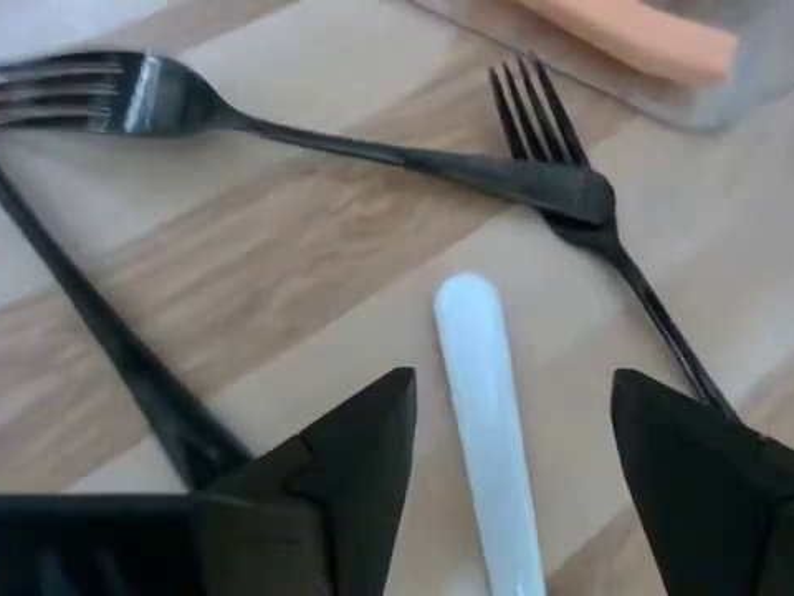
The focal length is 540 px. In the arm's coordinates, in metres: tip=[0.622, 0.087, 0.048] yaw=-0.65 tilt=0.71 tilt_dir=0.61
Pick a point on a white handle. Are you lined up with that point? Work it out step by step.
White handle: at (485, 421)
Where the gripper would land if it went straight down: (470, 410)
Error right in the picture ~ 0.003 m
Error up in the picture ~ -0.003 m
Picture right, in the arm's axes = (cos(yaw), sin(yaw)) = (cos(-0.65), sin(-0.65)) = (0.796, -0.605)
Picture up, in the arm's axes = (-sin(yaw), cos(yaw)) = (0.605, 0.796)
Move = error right * picture right + error up * picture up = 0.003 * (0.796, -0.605) + (-0.003) * (0.605, 0.796) = (0.001, -0.004) m
Goal = tip + move = (0.622, 0.087) + (0.001, -0.004) = (0.623, 0.083) m
Length of the move = sqrt(0.001**2 + (-0.004)**2) = 0.004 m
Lined up (within 0.02 m)? 0.004 < 0.02, so yes
